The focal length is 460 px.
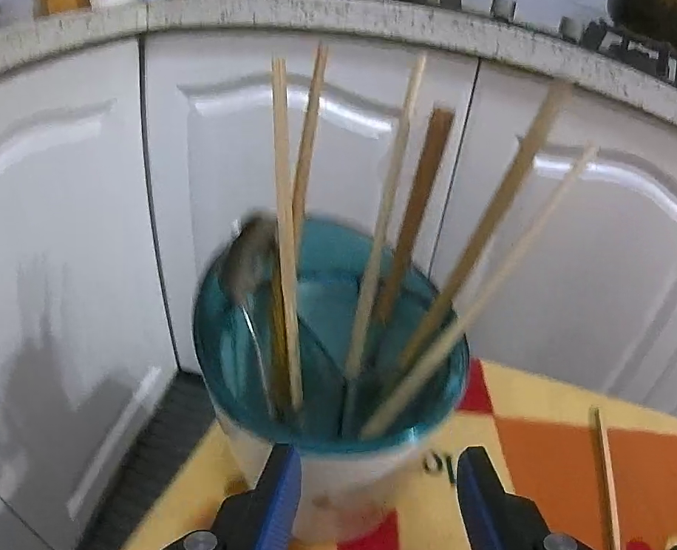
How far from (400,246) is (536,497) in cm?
18.9

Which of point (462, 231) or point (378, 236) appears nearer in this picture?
point (378, 236)

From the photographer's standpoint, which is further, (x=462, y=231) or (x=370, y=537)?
(x=462, y=231)

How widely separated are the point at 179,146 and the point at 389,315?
522 millimetres

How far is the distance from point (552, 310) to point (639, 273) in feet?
0.482

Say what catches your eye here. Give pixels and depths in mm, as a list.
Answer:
- metal spoon (247,260): 205 mm
- speckled counter (383,16): 451 mm
- teal insert (332,386): 225 mm

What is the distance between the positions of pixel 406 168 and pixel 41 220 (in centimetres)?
45.3

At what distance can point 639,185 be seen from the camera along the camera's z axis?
1.600 feet

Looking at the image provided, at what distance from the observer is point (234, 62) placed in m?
0.540

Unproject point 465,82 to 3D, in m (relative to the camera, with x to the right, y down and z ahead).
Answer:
(0.142, -0.232, 0.490)

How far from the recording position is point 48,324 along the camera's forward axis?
497 millimetres

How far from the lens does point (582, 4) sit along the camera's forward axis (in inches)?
31.62

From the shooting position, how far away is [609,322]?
1.986 feet

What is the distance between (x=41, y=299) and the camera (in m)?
0.477

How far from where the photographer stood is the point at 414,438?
158 millimetres

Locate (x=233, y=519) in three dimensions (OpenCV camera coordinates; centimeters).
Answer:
(-2.3, 5.0, 8.4)

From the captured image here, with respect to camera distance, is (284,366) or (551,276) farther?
(551,276)

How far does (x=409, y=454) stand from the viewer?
16.3 cm
